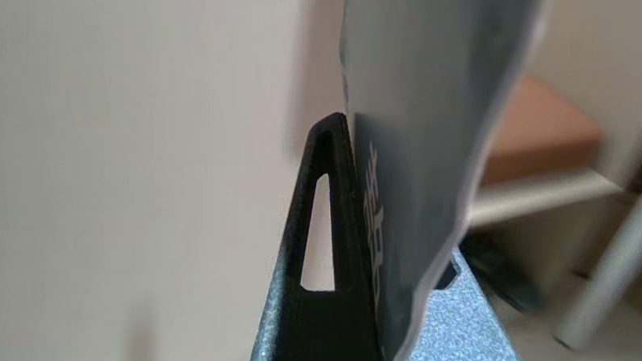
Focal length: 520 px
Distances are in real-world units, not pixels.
Prompt: I'm wondering how far pixel (249, 248) is from pixel (13, 273). Answer in a sentence.
Response: I get 0.194 meters.

Prompt: What's the length of the vector from pixel (67, 119) to pixel (133, 350)? Tell me briefly.
Response: Somewhere around 0.262 meters.

Prompt: Does the camera see pixel (102, 247) from a shorter distance than pixel (249, 248)?
Response: yes

